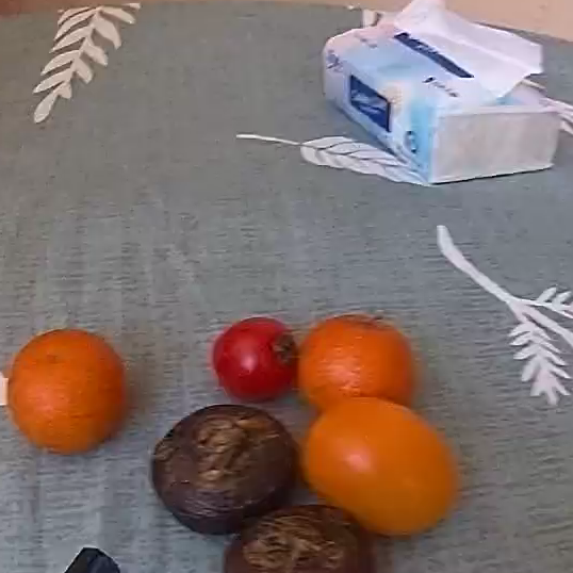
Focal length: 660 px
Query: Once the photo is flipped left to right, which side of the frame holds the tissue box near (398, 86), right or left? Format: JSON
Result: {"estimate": "left"}
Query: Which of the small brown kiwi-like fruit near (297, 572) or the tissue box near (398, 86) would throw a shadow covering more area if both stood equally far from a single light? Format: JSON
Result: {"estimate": "the tissue box"}
